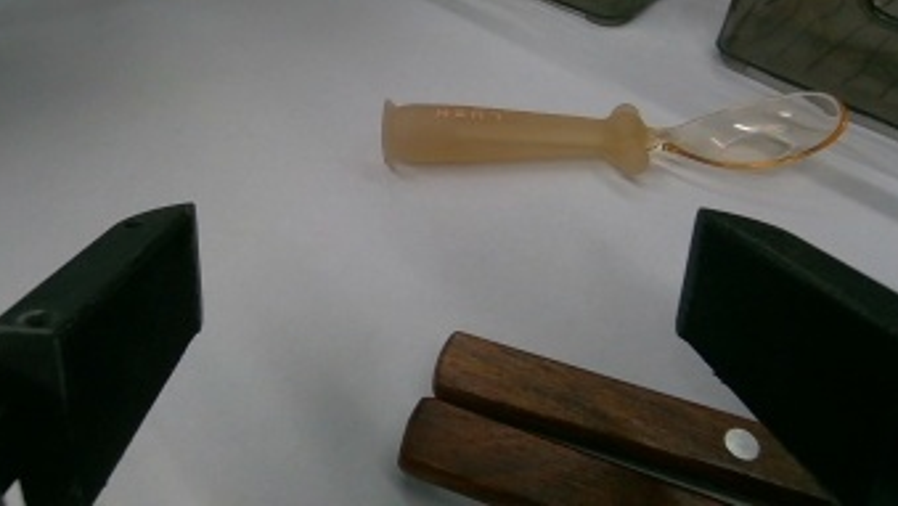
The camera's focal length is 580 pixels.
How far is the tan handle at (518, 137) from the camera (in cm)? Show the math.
True span ≈ 7.8 cm
Edges: (382, 136), (647, 139)
Apparent span = sqrt((647 - 382)^2 + (139 - 136)^2) = 265 px
Distance from the camera = focal length * true span / apparent span = 580 * 7.8 / 265 = 17.1 cm
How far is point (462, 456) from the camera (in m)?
0.12
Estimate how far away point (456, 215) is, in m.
0.17
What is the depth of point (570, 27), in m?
0.22
